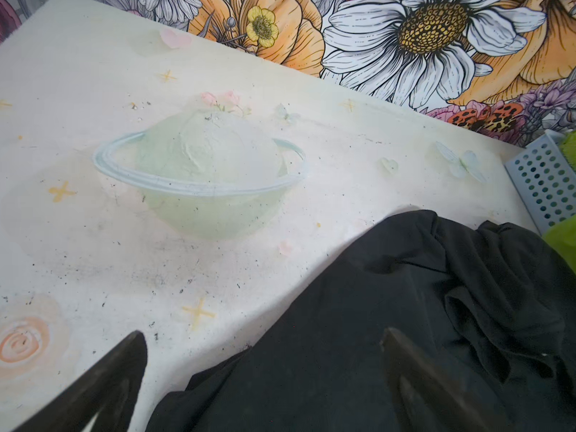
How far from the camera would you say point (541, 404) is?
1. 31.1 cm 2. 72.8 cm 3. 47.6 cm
1.

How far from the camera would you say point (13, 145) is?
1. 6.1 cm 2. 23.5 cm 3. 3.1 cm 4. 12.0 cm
2.

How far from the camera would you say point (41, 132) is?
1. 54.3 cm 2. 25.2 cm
2.

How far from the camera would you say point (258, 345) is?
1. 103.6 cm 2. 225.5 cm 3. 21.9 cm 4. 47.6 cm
3.

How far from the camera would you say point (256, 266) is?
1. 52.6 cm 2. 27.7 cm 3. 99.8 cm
2.

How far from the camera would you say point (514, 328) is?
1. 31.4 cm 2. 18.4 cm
1.

